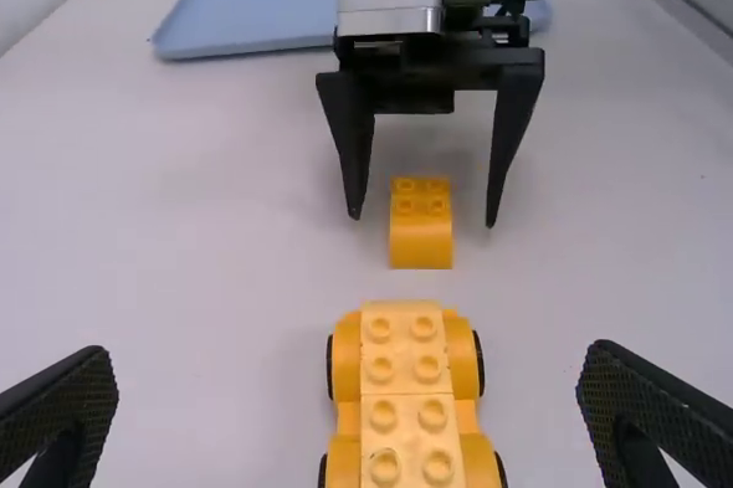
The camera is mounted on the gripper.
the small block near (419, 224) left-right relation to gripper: right
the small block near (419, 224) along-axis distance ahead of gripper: 5.6 in
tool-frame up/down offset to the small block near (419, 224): 1.9 in down
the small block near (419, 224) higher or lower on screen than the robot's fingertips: higher
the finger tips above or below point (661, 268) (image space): below
